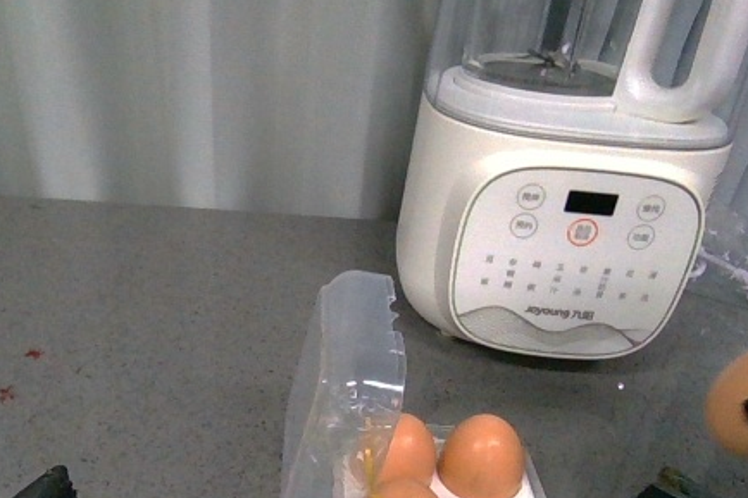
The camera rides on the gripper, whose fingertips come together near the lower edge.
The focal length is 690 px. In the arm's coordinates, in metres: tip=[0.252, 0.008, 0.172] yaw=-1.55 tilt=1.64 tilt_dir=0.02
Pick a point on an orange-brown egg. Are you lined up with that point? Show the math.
Orange-brown egg: at (479, 471)
Spot straight below the gripper: below the image
Offset right in the image: about 0.085 m
Offset up in the image: about 0.184 m
Image right, in the arm's axes = (cos(yaw), sin(yaw)) = (cos(-1.55), sin(-1.55)) = (0.021, -1.000)
Image up, in the arm's axes = (-sin(yaw), cos(yaw)) = (1.000, 0.021)
Move = offset right * image right + offset up * image up = 0.085 * (0.021, -1.000) + 0.184 * (1.000, 0.021) = (0.186, -0.081) m
New position = tip + move = (0.252, 0.008) + (0.186, -0.081) = (0.438, -0.073) m
Length of the move = sqrt(0.186^2 + (-0.081)^2) = 0.203 m
Lined up (within 0.02 m)? 0.203 >= 0.02, so no
